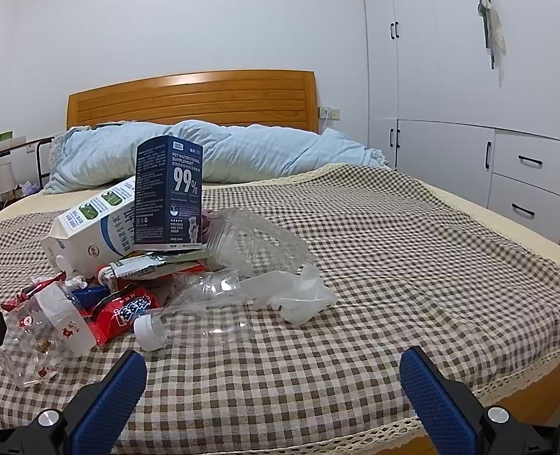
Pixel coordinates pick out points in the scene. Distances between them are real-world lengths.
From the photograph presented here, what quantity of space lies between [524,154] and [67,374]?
4.763ft

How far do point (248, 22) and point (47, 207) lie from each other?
182.9 centimetres

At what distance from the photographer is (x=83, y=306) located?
0.279 m

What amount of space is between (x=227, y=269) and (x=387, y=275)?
21.0 cm

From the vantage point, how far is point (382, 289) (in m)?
0.358

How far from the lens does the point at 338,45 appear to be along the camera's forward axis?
2079 mm

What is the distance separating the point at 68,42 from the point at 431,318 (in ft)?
8.735

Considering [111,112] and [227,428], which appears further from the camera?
[111,112]

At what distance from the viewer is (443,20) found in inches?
47.99

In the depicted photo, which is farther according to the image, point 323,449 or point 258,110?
point 258,110

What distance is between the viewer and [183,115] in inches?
76.92

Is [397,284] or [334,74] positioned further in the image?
[334,74]

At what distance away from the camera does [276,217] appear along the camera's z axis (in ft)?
2.040

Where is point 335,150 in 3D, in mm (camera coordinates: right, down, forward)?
(191, -271, 1061)

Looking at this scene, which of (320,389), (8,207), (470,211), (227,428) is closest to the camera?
(227,428)

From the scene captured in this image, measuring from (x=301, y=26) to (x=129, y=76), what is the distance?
1.286 meters

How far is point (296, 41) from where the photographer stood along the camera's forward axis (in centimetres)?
202.0

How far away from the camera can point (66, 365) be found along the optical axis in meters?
0.215

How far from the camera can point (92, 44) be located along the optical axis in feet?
5.566

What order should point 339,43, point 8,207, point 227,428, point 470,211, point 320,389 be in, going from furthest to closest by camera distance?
point 339,43
point 8,207
point 470,211
point 320,389
point 227,428

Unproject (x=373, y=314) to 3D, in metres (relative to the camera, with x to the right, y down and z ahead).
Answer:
(0.098, 0.089, 0.307)

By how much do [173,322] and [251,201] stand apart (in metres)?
0.525

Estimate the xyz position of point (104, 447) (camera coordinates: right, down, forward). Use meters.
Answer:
(-0.053, 0.065, 0.065)
